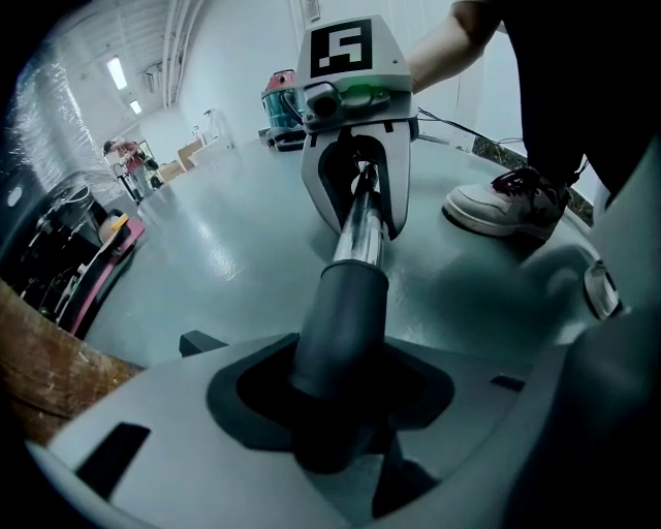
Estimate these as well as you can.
Q: How much distance lies between point (443, 169) and point (413, 276), point to point in mm?
A: 427
Q: What depth does the camera see point (345, 236) at in mm?
A: 122
Q: From this vantage point, how far off is point (397, 137) in mm?
A: 101
Q: In the actual world, point (345, 236) is how far from point (465, 276) in mm?
A: 157
Q: whats closer to the camera point (465, 276) or point (443, 169)
A: point (465, 276)
Q: Which has the larger depth value, point (435, 237) or point (413, 276)?
A: point (435, 237)
Q: Roughly how far is point (461, 262) from point (397, 137) in the actual scene in mm?
A: 165
Q: Give me the depth of point (461, 262). (Unit: mm)
A: 164
